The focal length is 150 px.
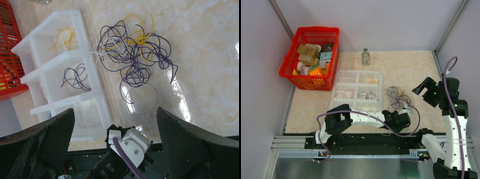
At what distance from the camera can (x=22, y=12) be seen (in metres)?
0.59

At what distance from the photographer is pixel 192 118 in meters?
0.33

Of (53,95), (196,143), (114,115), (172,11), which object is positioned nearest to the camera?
(196,143)

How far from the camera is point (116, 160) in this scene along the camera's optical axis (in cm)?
27.7

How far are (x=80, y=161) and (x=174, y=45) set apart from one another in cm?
52.7

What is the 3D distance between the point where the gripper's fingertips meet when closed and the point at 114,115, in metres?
0.30

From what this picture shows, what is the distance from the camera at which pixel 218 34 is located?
27.9cm

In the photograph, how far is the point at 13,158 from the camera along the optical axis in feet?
0.20

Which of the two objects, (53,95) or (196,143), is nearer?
(196,143)

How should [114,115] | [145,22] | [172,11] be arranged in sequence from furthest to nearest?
1. [114,115]
2. [145,22]
3. [172,11]

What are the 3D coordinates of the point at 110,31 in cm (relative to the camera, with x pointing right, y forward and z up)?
(-2.4, 39.8, 16.3)

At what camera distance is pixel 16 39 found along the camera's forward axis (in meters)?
0.60

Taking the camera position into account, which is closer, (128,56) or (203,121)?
(203,121)

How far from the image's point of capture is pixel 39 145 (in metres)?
0.08

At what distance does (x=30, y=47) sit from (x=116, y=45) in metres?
0.35

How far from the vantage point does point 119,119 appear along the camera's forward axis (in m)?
0.44

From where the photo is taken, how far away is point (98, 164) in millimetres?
282

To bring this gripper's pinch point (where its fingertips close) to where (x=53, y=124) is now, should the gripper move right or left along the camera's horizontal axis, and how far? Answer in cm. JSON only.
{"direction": "left", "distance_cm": 4.1}

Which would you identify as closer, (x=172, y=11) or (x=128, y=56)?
(x=172, y=11)

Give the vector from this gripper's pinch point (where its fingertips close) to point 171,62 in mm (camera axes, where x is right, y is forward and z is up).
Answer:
(120, 182, 85)

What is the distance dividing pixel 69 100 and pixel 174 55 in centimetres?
29.9

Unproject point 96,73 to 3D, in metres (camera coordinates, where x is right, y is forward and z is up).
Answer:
(-0.066, 0.413, 0.049)

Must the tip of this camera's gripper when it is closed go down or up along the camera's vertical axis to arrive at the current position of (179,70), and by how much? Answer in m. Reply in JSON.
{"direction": "up", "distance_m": 0.064}

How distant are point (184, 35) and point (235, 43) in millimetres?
92

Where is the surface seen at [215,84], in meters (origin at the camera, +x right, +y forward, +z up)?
(0.196, 0.296, 0.013)

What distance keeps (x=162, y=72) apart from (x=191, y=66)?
0.06 meters

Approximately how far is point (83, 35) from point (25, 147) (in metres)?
0.39
